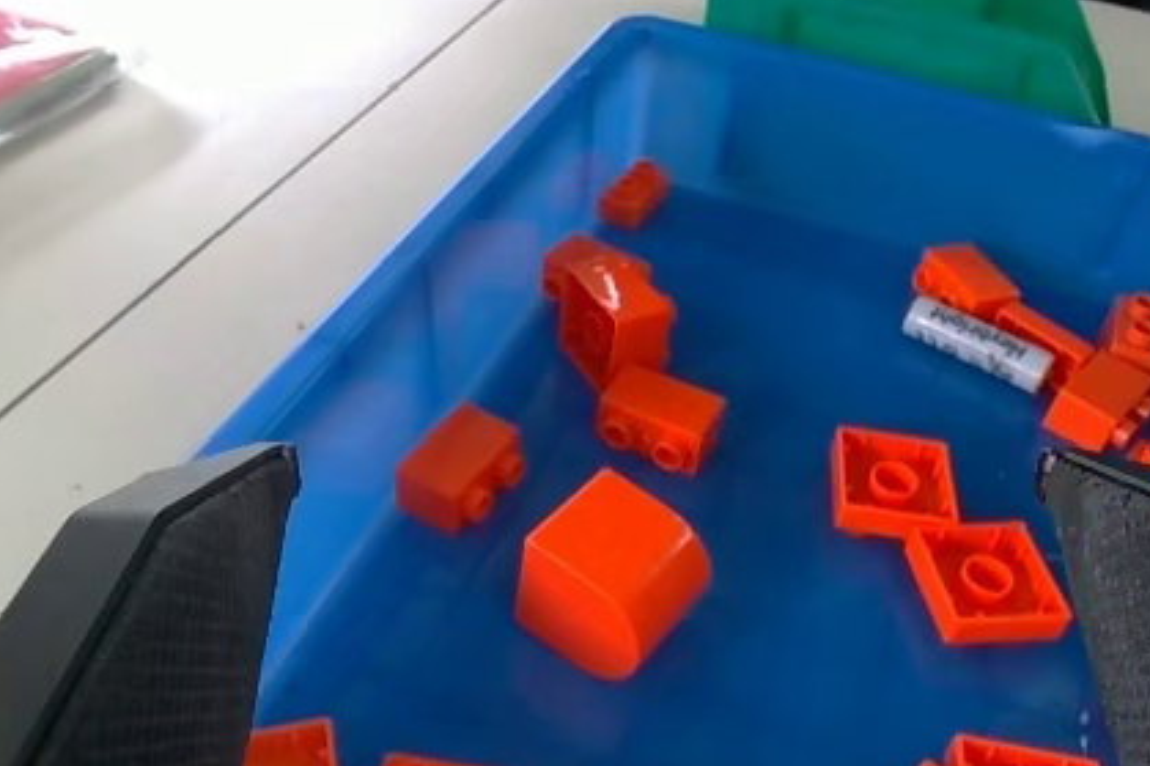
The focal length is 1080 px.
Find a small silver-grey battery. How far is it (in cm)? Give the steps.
Position in the image: (945, 328)
Endpoints: (908, 310), (1047, 376)
Apparent size = √((1047 − 908)² + (376 − 310)²) = 154 px
Actual size ≈ 4.5 cm
Depth = focal length × actual size ÷ apparent size = 1080 × 4.5 ÷ 154 = 31.6 cm
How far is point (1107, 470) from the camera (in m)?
0.092
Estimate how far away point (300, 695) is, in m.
0.232
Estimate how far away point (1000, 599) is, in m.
0.252
